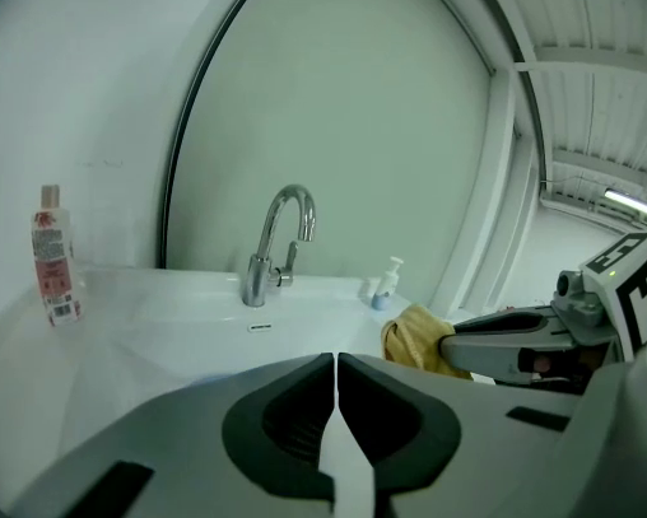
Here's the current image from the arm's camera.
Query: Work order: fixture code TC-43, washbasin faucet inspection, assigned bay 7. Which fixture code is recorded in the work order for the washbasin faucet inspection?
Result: The recorded fixture code is TC-43.
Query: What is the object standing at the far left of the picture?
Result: It is a bottle with a printed label.
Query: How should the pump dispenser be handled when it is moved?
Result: It should be gripped gently around its body and kept upright, without pressing down on the pump head.
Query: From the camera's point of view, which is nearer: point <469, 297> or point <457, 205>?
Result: point <457, 205>
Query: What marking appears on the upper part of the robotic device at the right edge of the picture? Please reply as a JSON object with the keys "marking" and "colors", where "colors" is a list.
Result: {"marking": "blocky square marker pattern", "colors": ["black", "white"]}
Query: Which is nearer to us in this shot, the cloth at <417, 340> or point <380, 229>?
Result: the cloth at <417, 340>
